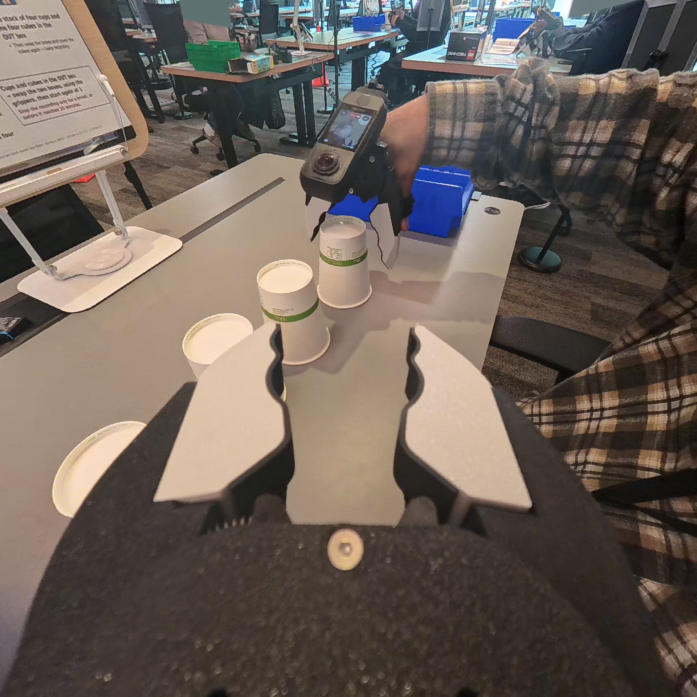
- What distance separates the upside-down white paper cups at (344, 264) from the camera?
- Its depth is about 40.3 centimetres.
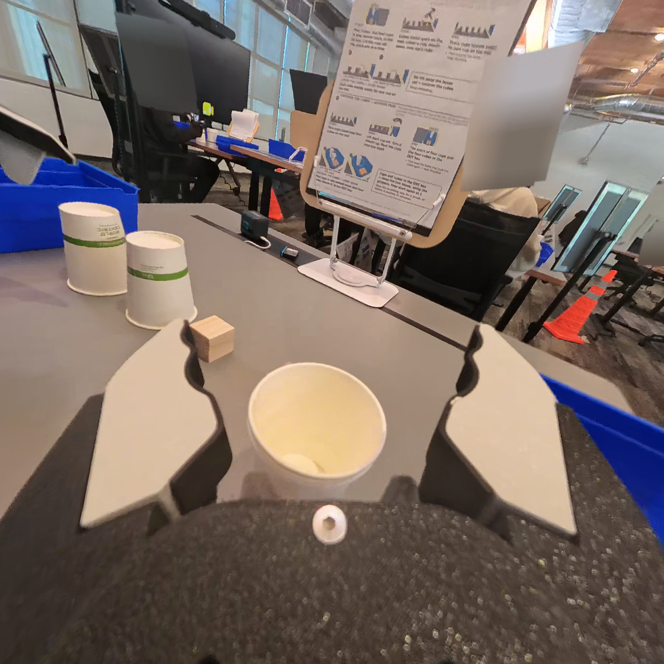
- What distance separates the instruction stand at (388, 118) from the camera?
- Its depth is about 51.1 centimetres.
